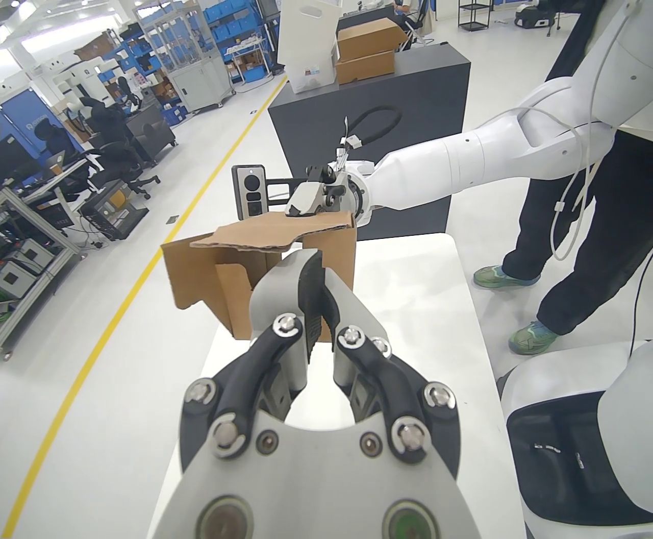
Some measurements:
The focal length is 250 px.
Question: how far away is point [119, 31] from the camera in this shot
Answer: That's 5.02 metres.

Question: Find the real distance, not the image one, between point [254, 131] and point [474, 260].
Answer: About 3.29 metres, straight-line.

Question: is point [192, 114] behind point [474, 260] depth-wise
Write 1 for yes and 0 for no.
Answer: 1

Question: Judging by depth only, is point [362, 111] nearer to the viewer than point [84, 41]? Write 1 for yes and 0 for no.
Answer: 1

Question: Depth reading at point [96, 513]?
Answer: Around 0.98 metres.

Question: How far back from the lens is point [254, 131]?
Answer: Looks like 3.36 metres.

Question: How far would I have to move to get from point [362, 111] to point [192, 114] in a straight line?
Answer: Roughly 5.89 metres in a straight line.

